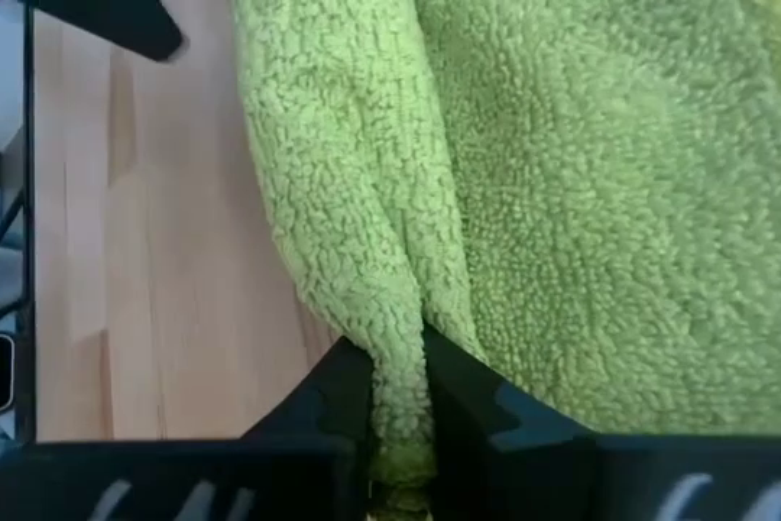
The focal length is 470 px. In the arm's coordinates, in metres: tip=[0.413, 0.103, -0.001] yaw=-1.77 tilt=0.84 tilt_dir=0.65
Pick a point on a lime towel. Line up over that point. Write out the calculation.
Lime towel: at (402, 379)
Going straight down, the gripper lands at: (406, 342)
Error right in the image ~ 0.016 m
Error up in the image ~ -0.006 m
Image right, in the arm's axes = (cos(yaw), sin(yaw)) = (cos(-1.77), sin(-1.77)) = (-0.198, -0.980)
Image up, in the arm's axes = (-sin(yaw), cos(yaw)) = (0.980, -0.198)
Move = error right * image right + error up * image up = 0.016 * (-0.198, -0.980) + (-0.006) * (0.980, -0.198) = (-0.009, -0.014) m
New position = tip + move = (0.413, 0.103) + (-0.009, -0.014) = (0.404, 0.089) m
Length of the move = sqrt((-0.009)**2 + (-0.014)**2) = 0.017 m
Lined up already (within 0.02 m)? 0.017 < 0.02, so yes
